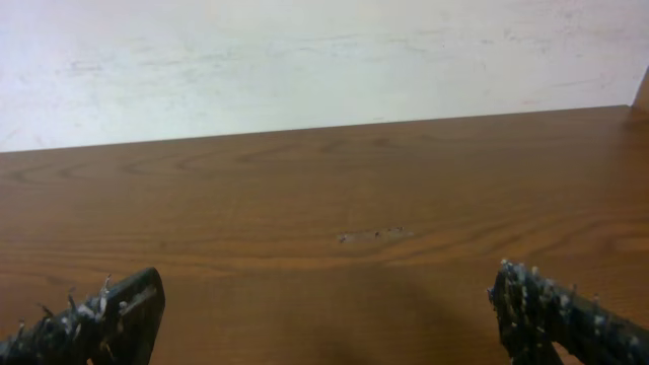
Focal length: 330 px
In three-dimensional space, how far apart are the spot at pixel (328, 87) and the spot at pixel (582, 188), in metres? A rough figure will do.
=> 0.38
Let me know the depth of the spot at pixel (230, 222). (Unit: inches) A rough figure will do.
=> 15
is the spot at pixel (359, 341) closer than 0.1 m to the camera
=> Nope
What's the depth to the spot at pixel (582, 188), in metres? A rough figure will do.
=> 0.39
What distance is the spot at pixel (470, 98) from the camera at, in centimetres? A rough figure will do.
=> 55
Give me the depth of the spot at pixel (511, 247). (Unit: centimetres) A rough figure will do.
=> 32
